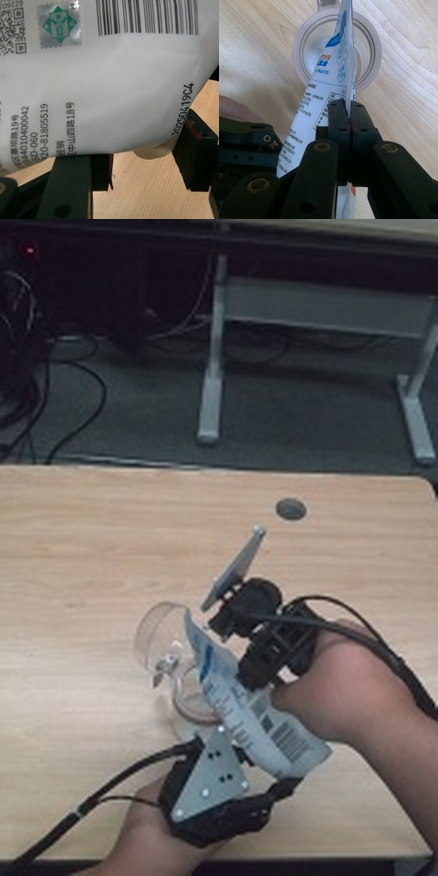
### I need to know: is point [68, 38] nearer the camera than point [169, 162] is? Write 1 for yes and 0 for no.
1

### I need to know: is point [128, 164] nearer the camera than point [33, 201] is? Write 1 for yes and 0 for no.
0

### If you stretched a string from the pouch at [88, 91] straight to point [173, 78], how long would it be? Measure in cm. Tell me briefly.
Best guess: 2.8 cm.

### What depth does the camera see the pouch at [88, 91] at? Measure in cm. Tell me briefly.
6.3 cm from the camera.

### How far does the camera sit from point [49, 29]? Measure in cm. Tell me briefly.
6.6 cm from the camera.

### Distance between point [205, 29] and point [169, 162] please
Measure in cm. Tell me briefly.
approx 18.2 cm

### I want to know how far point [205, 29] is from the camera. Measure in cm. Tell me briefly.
Close to 6.2 cm.

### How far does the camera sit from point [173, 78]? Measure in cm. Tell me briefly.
The camera is 6.3 cm from point [173, 78].

